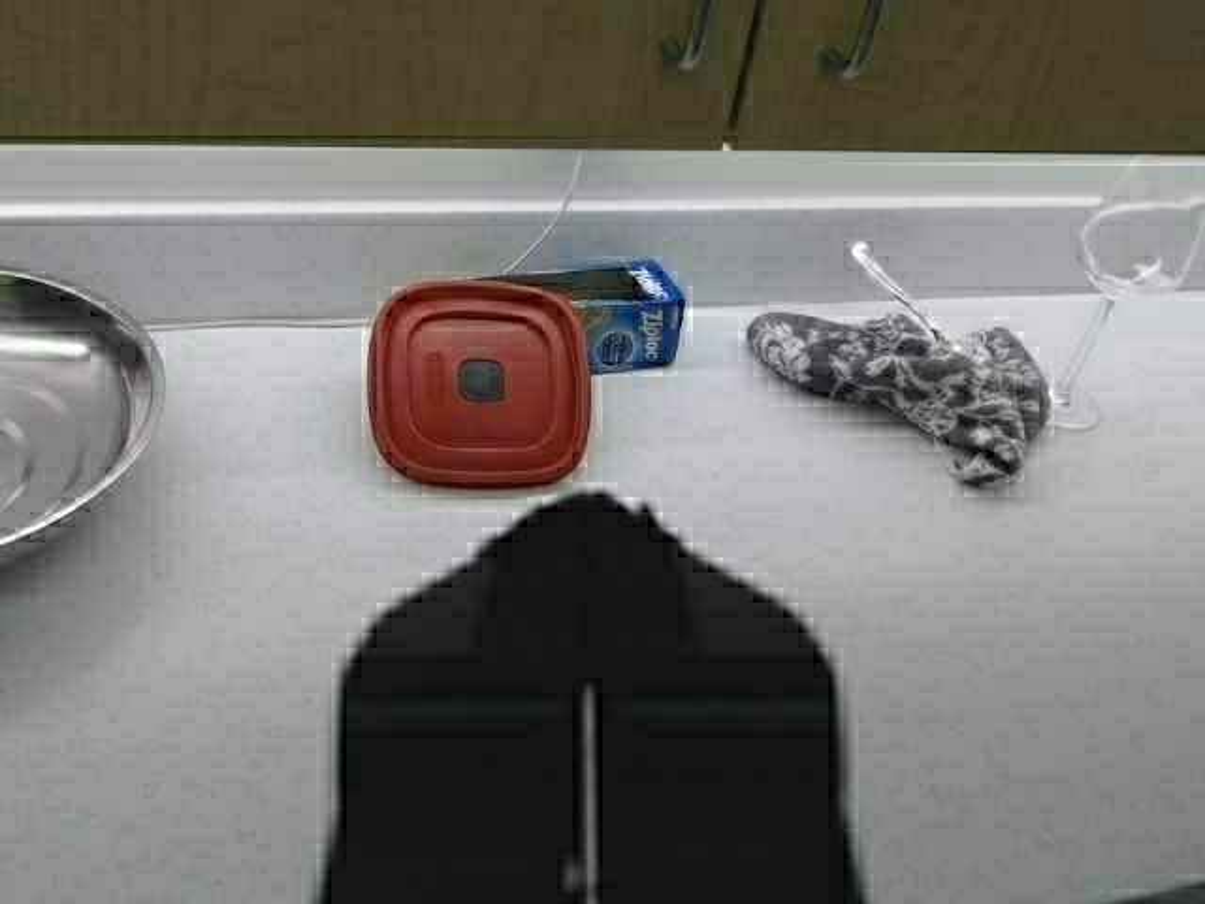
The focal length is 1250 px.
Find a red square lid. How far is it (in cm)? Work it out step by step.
Pixel: (479, 366)
Edges: (369, 384), (588, 384)
Apparent span = 588 - 369 = 219 px
Real span ≈ 13.6 cm
Depth = focal length * real span / apparent span = 1250 * 13.6 / 219 = 77.6 cm
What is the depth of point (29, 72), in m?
0.431
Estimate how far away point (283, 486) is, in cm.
73.6
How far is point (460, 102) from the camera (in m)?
0.488
